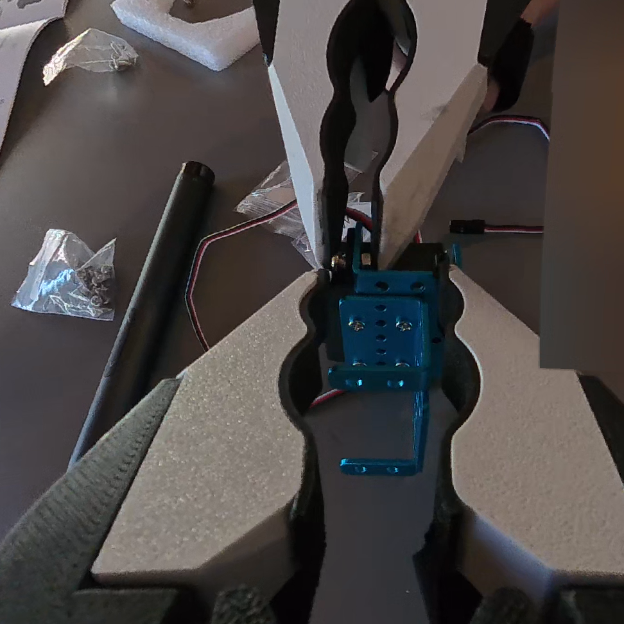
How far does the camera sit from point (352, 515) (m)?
Roughly 0.169 m.
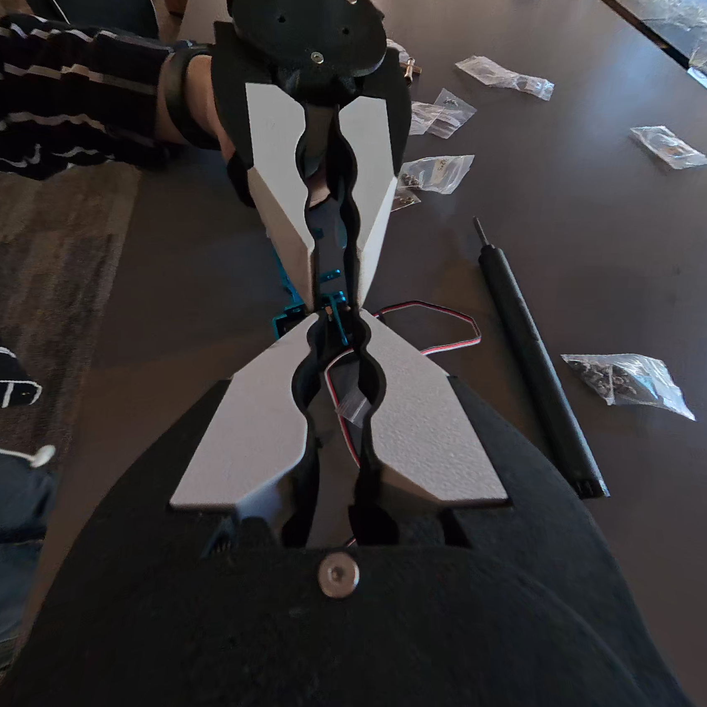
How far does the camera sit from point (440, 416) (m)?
Roughly 0.084 m.
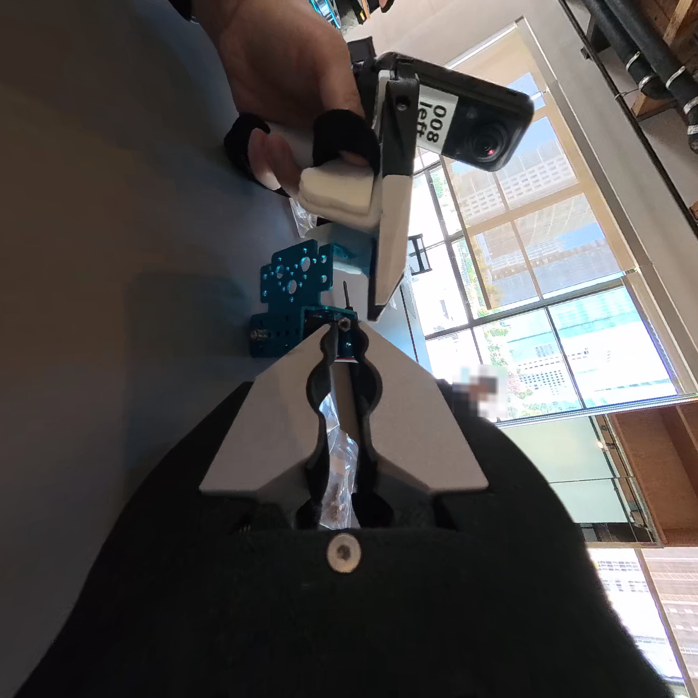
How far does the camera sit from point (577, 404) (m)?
Roughly 2.971 m.
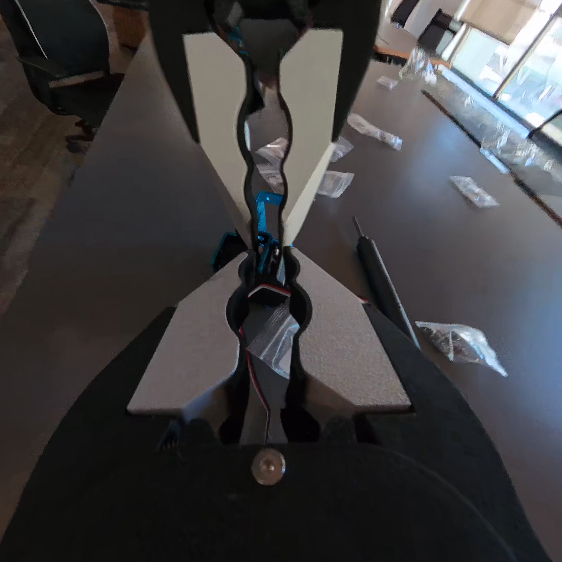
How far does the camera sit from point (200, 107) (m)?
Roughly 0.121 m.
